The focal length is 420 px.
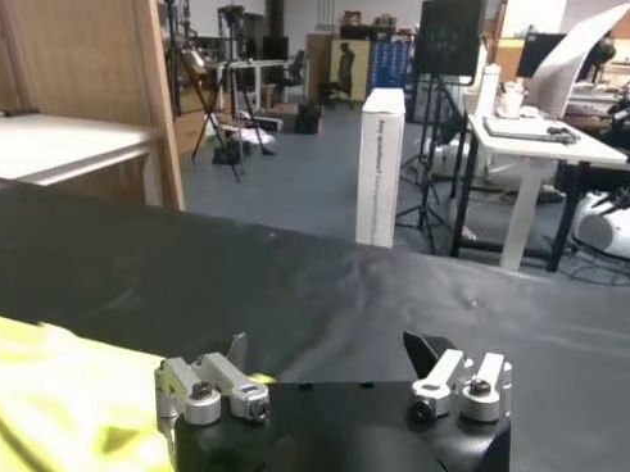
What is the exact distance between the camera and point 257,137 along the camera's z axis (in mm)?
4307

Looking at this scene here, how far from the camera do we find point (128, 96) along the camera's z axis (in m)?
1.555

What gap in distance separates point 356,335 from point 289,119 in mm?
5105

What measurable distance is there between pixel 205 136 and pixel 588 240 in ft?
11.700

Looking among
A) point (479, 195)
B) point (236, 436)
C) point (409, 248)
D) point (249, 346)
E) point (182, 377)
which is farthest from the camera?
point (479, 195)

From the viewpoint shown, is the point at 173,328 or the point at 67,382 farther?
the point at 173,328

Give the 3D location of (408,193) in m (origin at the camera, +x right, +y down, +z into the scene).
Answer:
(0.730, -0.334, 3.322)

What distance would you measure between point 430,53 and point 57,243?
1892 millimetres

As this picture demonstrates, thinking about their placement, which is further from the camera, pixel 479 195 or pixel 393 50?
pixel 393 50

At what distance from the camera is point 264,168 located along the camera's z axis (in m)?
3.758

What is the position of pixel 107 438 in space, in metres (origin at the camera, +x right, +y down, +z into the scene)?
(-0.136, 0.132, 0.270)

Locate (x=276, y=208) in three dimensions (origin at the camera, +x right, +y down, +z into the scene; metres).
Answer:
(-0.267, -0.190, 2.930)

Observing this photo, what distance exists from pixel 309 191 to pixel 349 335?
2882 millimetres

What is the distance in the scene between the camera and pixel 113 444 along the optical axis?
0.872ft

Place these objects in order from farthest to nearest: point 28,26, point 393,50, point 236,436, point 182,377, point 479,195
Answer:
point 393,50, point 479,195, point 28,26, point 182,377, point 236,436

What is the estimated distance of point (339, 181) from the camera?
3.516 m

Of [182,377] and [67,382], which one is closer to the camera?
[182,377]

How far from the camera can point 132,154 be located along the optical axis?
1217 millimetres

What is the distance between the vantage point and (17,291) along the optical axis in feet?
1.498

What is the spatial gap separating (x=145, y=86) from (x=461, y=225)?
5.202 feet

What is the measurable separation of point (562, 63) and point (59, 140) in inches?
85.69

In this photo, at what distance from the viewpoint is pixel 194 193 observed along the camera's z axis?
10.318ft

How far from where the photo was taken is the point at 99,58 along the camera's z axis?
4.952 feet
